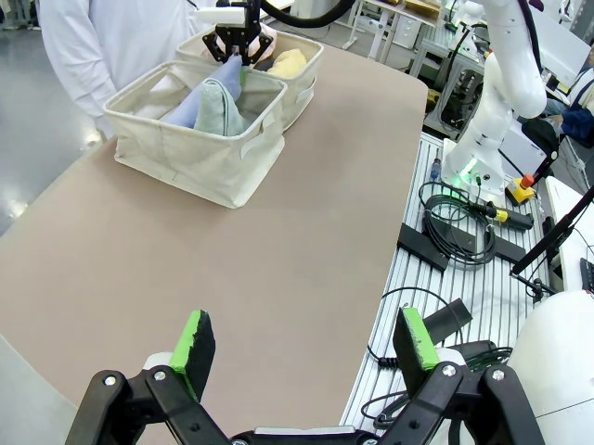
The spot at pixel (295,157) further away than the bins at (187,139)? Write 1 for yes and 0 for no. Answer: 1
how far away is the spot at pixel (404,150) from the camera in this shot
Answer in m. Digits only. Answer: 0.731
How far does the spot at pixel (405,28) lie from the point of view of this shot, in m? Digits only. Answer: 3.531
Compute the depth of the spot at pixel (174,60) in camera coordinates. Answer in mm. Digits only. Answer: 609
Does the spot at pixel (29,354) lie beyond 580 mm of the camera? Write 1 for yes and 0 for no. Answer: 0
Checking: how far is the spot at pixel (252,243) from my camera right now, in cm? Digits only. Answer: 51.7
